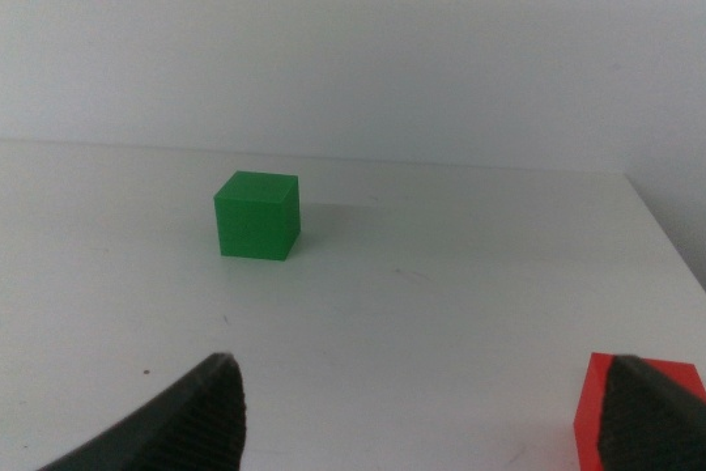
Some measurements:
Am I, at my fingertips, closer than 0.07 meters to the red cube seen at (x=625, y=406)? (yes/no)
Yes
